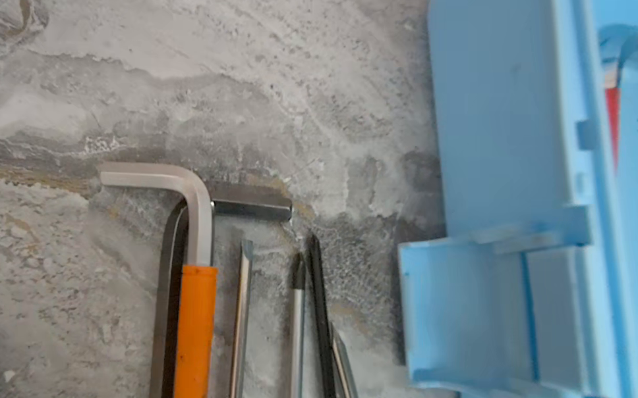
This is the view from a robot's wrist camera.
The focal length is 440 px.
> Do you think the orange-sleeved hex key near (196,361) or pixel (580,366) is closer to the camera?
pixel (580,366)
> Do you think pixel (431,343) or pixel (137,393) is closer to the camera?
pixel (137,393)
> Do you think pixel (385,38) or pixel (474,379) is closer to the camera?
pixel (474,379)
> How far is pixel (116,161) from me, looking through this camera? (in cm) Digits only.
15.2
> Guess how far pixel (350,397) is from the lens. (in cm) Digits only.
15.5
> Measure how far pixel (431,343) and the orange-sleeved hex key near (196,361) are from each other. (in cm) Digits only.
8.3
